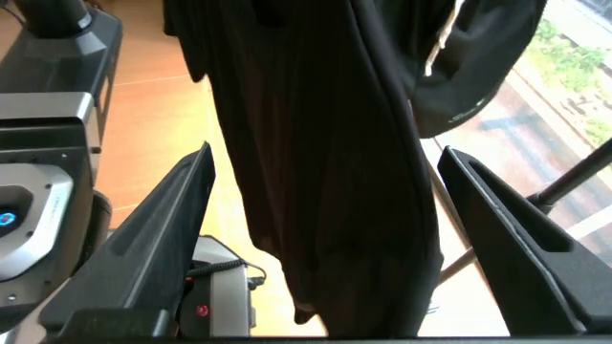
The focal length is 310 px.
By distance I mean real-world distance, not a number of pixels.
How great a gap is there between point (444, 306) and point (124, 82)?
6.021ft

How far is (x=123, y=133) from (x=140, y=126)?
78 millimetres

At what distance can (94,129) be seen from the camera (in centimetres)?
43.6

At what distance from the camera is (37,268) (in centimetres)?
32.2

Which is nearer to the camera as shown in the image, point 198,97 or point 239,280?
point 239,280

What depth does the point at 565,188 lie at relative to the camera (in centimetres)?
37.1

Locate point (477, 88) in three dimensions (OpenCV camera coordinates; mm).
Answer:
(338, -163, 603)

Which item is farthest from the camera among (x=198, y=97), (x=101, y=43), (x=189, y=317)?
(x=198, y=97)

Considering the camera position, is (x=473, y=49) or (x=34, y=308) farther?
(x=473, y=49)

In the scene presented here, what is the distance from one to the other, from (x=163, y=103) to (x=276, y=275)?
3.480 feet

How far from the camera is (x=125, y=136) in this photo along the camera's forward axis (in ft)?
4.756

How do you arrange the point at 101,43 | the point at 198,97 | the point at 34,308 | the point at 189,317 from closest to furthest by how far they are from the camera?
1. the point at 34,308
2. the point at 101,43
3. the point at 189,317
4. the point at 198,97

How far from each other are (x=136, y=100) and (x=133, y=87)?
0.364 ft

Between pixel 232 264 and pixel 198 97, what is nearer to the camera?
pixel 232 264

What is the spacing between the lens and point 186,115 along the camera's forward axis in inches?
60.70

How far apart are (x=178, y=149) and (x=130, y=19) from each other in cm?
120.5

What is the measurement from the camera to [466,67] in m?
0.571

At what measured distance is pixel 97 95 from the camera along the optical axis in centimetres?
44.8

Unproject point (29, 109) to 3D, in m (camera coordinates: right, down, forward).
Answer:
(-0.368, -0.083, 0.407)

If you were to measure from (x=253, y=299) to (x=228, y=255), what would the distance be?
25.4cm

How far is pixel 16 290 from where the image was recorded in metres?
0.307

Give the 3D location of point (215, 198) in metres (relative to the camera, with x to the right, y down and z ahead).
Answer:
(-0.373, 0.112, 1.293)

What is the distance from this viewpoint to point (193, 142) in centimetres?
144.2
